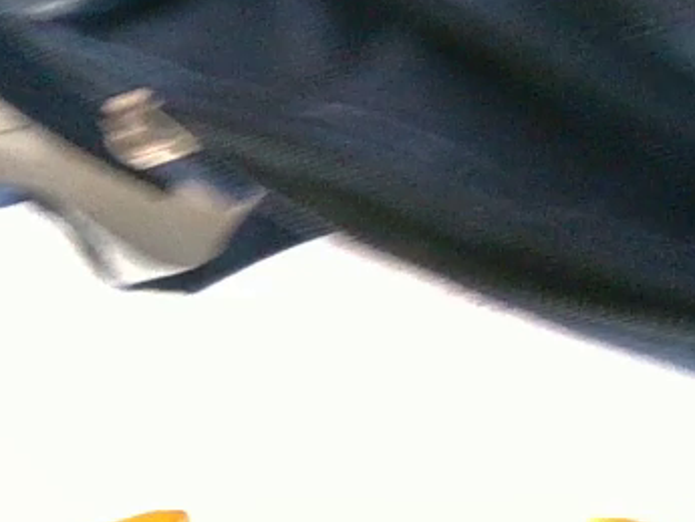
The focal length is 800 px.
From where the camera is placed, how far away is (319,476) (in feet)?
0.562

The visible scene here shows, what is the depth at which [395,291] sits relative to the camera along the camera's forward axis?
16.4 centimetres

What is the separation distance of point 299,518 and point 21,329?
0.081 metres

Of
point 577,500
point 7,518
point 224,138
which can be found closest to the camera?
point 224,138

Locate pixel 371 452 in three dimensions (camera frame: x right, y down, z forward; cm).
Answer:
(0.5, 4.0, 16.7)

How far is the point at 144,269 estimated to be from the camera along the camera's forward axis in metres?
0.182

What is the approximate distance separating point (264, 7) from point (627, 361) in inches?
3.66

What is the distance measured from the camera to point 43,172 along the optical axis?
7.45 inches

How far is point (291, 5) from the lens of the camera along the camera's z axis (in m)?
0.120

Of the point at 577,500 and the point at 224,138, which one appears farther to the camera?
the point at 577,500

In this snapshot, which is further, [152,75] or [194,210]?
[194,210]

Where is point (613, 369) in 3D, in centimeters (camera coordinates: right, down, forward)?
(5.1, 2.1, 15.1)

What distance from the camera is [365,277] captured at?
6.53 inches

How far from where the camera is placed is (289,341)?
172mm

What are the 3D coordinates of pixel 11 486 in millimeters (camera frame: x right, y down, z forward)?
(-82, 55, 197)

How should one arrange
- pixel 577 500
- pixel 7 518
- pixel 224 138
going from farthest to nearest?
pixel 7 518 → pixel 577 500 → pixel 224 138

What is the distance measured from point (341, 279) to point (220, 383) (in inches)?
1.45

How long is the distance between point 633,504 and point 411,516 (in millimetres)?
45

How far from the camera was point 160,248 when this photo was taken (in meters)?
0.180

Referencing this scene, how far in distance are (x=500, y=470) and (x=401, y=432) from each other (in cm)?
2.1

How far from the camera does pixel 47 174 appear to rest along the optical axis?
0.189m

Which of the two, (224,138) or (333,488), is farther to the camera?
(333,488)

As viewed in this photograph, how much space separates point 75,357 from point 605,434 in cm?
12.0
